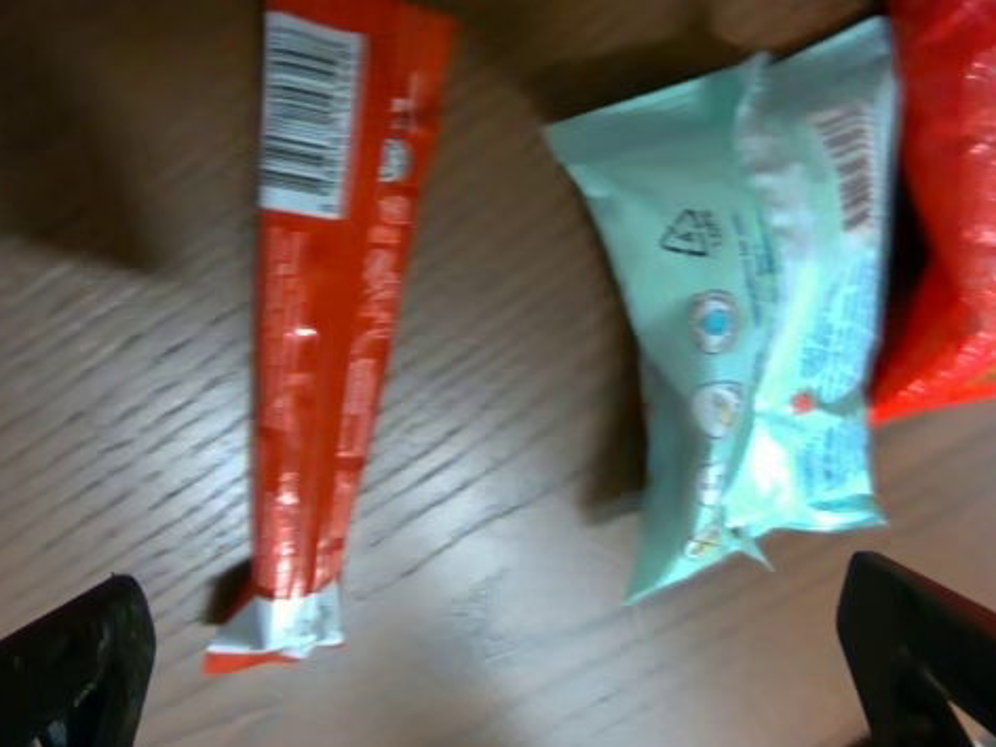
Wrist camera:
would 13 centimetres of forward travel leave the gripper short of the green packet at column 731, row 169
No.
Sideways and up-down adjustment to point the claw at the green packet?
5.1 centimetres right, 5.2 centimetres up.
